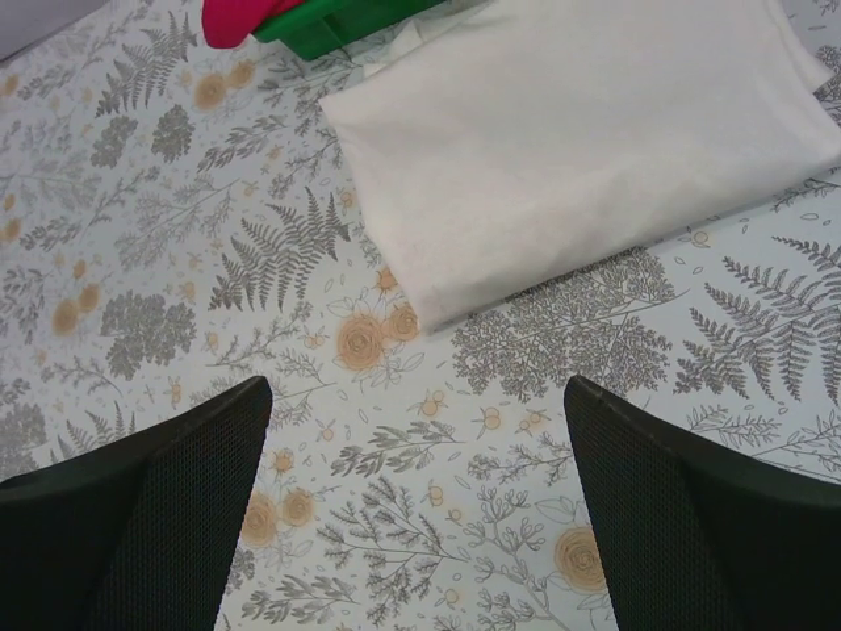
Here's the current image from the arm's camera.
<question>Does the red cloth at 229,20 lie on the left-hand or right-hand side of the gripper? Answer in JSON.</question>
<answer>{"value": "left"}</answer>
<question>What is the projected distance from the fingertips to the red cloth at 229,20 along the approach direction (cm)? A rough figure will do. Answer in JSON.</question>
<answer>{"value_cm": 36}</answer>
